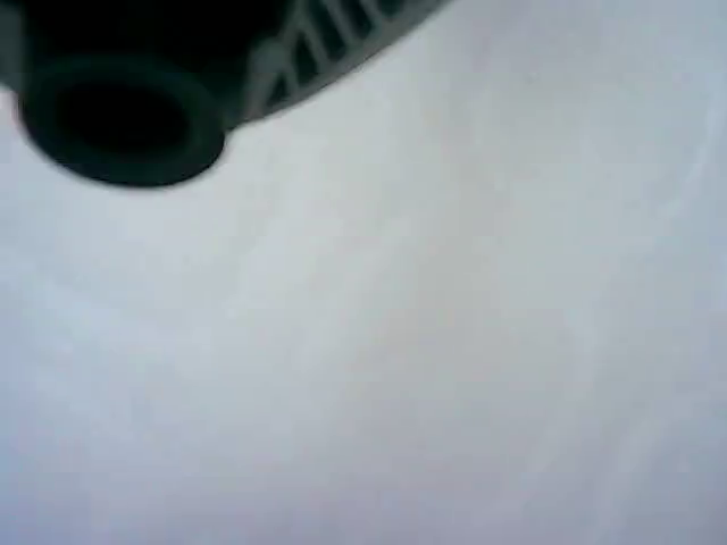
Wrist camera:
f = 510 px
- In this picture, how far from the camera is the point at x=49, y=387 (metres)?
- 0.250 m.
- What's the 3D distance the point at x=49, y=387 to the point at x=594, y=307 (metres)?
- Estimated: 0.266 m.
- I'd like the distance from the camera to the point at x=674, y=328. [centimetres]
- The depth is 24.7 cm.
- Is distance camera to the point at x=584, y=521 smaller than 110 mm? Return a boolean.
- False
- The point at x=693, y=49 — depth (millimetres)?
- 219 mm or so.
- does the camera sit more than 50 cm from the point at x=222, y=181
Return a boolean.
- False
